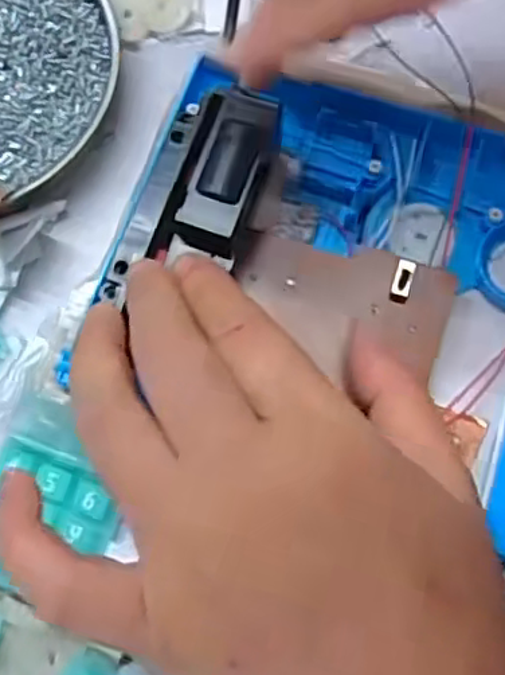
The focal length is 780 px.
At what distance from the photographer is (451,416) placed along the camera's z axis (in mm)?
264

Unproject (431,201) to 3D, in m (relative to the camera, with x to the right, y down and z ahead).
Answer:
(0.065, -0.050, 0.279)

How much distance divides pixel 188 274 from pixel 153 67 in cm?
12.6

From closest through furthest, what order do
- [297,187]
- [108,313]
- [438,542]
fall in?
[438,542] → [108,313] → [297,187]

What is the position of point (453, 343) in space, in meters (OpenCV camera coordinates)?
(0.072, 0.000, 0.287)

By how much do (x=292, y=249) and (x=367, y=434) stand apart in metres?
0.09

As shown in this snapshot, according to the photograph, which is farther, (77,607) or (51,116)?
(51,116)

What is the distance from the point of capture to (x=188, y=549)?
19.4cm

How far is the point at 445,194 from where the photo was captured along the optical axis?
27.9 cm

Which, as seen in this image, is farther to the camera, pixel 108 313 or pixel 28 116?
pixel 28 116

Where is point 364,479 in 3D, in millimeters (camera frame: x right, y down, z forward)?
(26, 32, 193)

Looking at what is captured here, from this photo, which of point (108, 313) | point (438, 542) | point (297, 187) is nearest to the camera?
point (438, 542)

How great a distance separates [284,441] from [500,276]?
121 millimetres

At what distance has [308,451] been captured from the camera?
7.67 inches

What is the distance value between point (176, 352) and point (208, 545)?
4.7 cm

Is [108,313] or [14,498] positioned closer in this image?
[14,498]

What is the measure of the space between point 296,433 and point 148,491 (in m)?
0.04

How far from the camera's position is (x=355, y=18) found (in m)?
0.20

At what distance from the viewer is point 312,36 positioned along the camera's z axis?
0.21 metres

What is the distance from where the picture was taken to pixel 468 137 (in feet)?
0.89

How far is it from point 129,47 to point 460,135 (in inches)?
5.75

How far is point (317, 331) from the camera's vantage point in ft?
0.86

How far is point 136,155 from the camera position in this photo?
1.029ft
